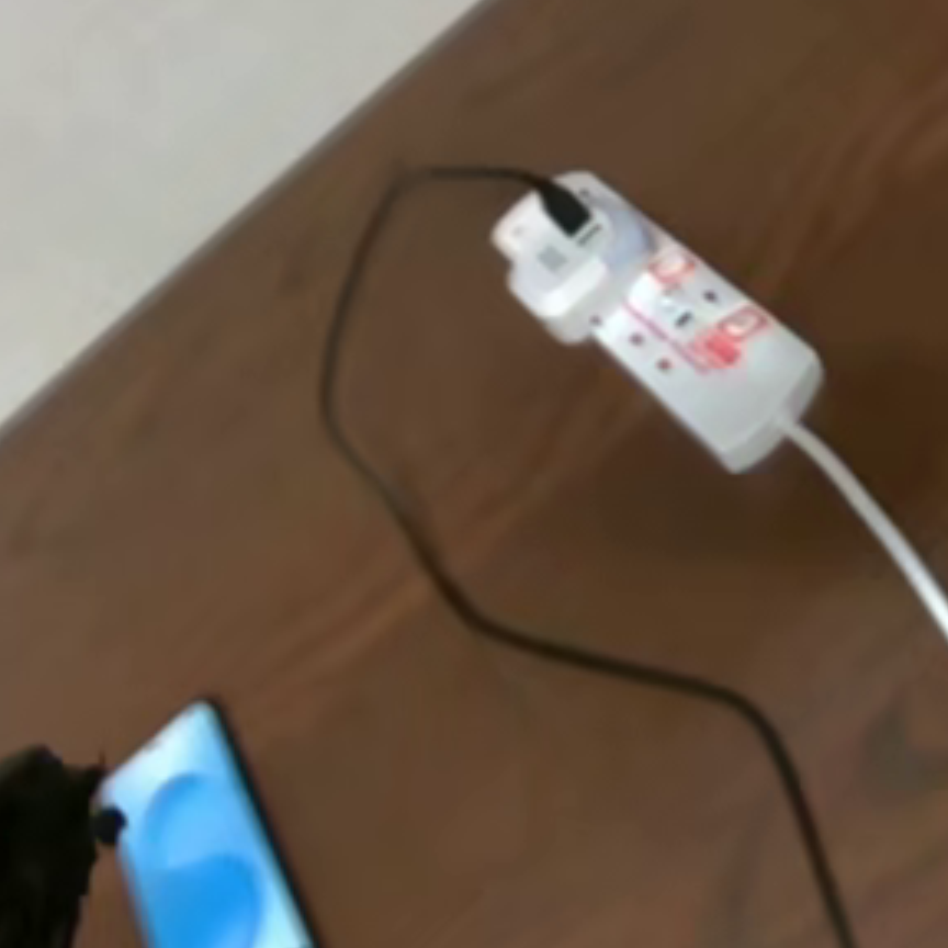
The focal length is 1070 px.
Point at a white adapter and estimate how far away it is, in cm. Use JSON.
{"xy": [613, 284], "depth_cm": 51.9}
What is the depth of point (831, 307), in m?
0.508
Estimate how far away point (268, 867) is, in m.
0.488
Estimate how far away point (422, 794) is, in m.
0.479
